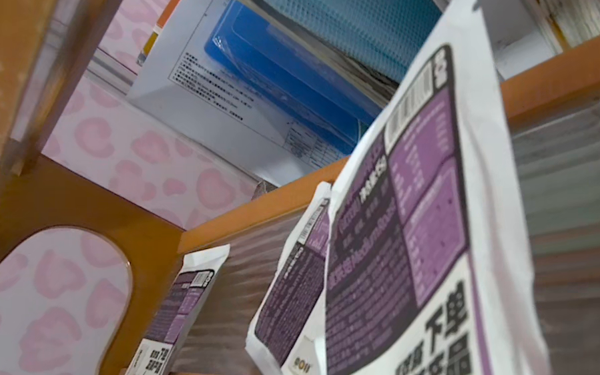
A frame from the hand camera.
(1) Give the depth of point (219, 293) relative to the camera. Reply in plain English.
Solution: Close to 33.4 cm.
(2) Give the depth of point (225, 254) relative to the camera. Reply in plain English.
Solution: Close to 34.9 cm.
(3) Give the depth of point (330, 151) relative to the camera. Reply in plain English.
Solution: Close to 45.9 cm.
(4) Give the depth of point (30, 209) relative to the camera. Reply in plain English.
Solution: Close to 42.6 cm.
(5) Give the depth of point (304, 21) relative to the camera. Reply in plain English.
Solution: Close to 26.0 cm.
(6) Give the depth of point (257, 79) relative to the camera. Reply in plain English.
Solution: Close to 41.7 cm.
